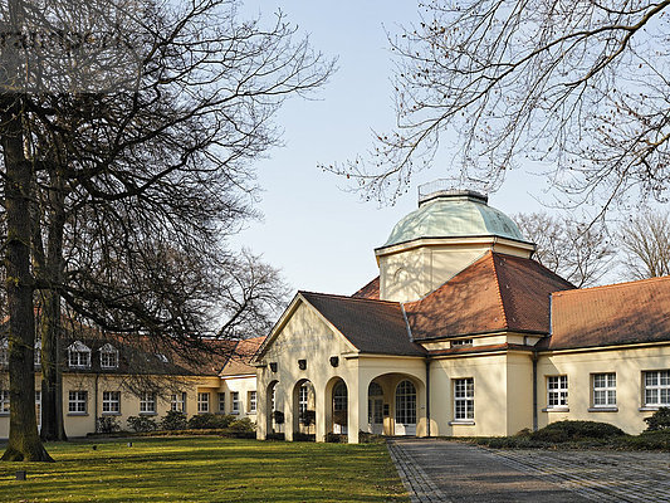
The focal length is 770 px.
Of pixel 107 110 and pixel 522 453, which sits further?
pixel 522 453

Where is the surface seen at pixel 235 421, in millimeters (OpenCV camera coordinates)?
(-5372, 9216, 41782)

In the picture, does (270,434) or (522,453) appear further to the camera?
(270,434)

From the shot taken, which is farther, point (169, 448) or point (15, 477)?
point (169, 448)

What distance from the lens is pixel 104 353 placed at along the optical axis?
142 feet

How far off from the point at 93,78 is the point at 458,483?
9090mm

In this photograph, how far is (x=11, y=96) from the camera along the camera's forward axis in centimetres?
1354

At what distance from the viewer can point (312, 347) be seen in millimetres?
30605

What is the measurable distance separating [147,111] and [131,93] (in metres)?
0.49

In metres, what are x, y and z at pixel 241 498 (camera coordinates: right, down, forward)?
(-1.32, 3.51, 10.98)

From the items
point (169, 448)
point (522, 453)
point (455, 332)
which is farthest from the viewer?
point (455, 332)

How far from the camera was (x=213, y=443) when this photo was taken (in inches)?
1076

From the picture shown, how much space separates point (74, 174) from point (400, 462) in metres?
9.48

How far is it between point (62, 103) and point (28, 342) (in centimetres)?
603

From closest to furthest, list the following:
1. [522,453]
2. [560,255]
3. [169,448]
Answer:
[522,453]
[169,448]
[560,255]

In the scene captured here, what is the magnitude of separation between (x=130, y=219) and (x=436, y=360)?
1737 cm

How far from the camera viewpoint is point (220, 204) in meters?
16.1

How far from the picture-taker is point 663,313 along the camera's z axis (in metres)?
26.4

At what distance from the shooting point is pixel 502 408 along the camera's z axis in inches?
1085

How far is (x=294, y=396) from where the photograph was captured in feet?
105

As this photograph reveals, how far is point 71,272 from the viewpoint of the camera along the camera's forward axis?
17466 mm

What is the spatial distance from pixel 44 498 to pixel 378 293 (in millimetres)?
28874

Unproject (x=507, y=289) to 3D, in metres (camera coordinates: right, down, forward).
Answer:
(6.82, 1.52, 30.65)
